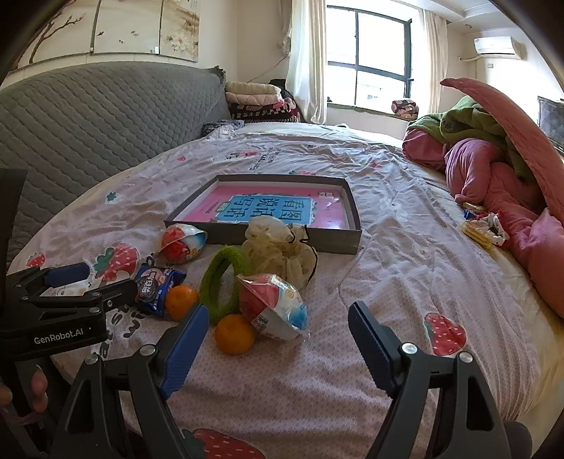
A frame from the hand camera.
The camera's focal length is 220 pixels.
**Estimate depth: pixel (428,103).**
184.6cm or so.

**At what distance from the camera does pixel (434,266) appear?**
I'd say 26.4cm.

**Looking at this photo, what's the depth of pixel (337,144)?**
Maybe 84.7cm.

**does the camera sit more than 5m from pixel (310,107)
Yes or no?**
no

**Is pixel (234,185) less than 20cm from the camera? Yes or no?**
no

